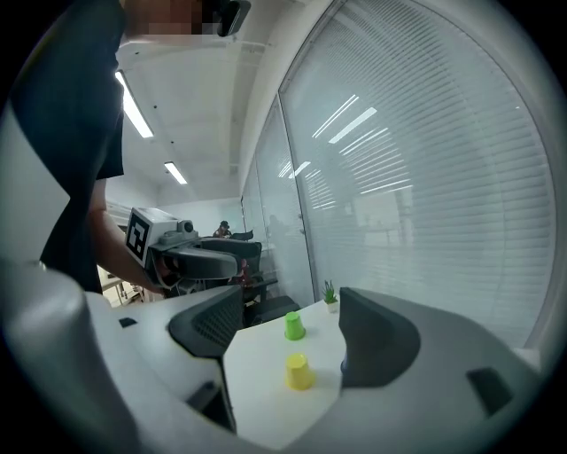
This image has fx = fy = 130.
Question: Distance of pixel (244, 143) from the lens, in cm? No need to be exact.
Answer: 258 cm

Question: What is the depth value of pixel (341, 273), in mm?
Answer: 631 mm

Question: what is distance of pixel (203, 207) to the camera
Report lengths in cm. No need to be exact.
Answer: 387 cm

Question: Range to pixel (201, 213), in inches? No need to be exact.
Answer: 151 in

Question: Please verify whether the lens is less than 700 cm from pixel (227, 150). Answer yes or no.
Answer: yes

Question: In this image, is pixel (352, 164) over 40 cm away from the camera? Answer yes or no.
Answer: yes

